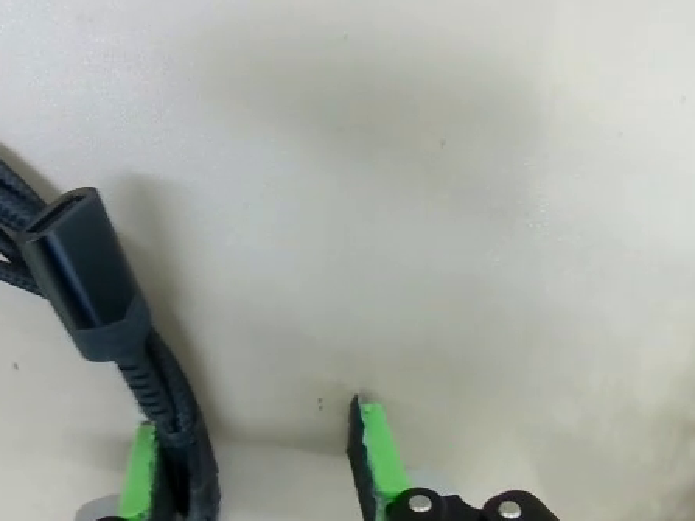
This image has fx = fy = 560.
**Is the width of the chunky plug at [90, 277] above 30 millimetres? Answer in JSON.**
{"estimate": false}

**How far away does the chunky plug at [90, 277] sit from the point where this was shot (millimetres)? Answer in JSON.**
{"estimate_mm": 100}

